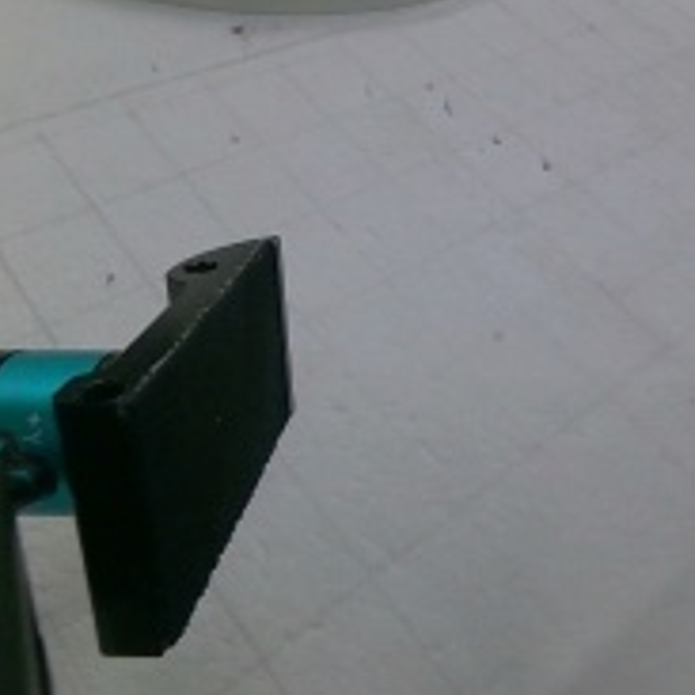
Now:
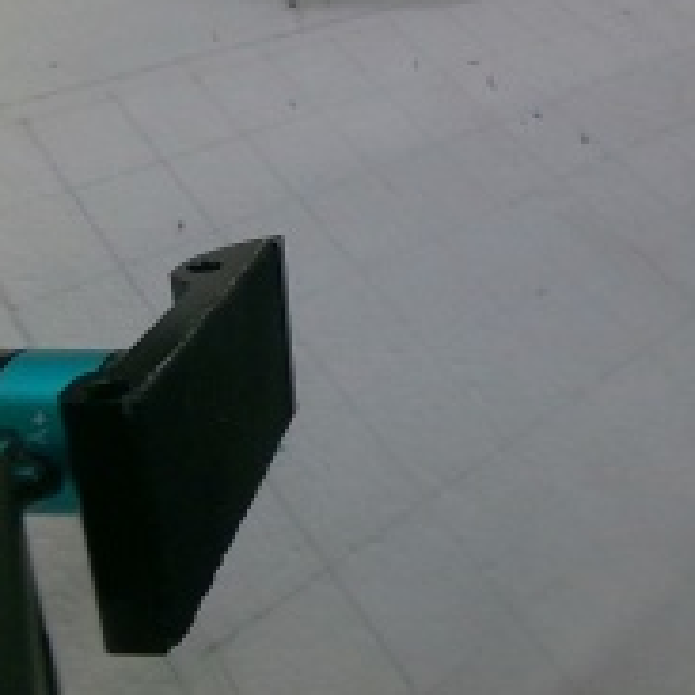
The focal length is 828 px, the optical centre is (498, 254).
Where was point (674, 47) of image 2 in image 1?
[641, 63]
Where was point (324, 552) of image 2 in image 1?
[257, 641]
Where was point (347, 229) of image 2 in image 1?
[290, 275]
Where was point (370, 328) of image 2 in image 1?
[313, 384]
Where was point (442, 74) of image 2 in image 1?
[396, 100]
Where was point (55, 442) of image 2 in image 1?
on the gripper
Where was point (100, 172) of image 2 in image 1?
[24, 222]
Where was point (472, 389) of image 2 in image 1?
[422, 448]
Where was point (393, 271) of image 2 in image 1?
[339, 320]
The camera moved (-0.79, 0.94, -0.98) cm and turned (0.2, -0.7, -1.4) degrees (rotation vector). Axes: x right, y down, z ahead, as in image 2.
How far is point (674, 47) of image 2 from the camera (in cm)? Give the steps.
Match in image 1: (641, 63)
Lens distortion: small
Without the rotation = (641, 63) rotated by (-0.2, 0.7, 1.4) degrees = (656, 69)
Disparity in y = 69 − 47 = 22 px
Pixels from centre = 69 − 254 = -185 px
Depth = (focal length × move down − pixels from centre × move ahead) ÷ disparity = (828 × 0.94 − (-185) × (-0.98)) ÷ 22 = (778.32 − 181.3) ÷ 22 = 597.02 ÷ 22 = 27.1 cm
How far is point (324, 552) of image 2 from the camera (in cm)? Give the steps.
Match in image 1: (257, 641)
Lens distortion: small
Without the rotation = (257, 641) rotated by (-0.2, 0.7, 1.4) degrees = (258, 637)
Disparity in y = 637 − 552 = 85 px
Pixels from centre = 637 − 254 = 383 px
Depth = (focal length × move down − pixels from centre × move ahead) ÷ disparity = (828 × 0.94 − 383 × (-0.98)) ÷ 85 = (778.32 − (-375.34)) ÷ 85 = 1153.66 ÷ 85 = 13.6 cm
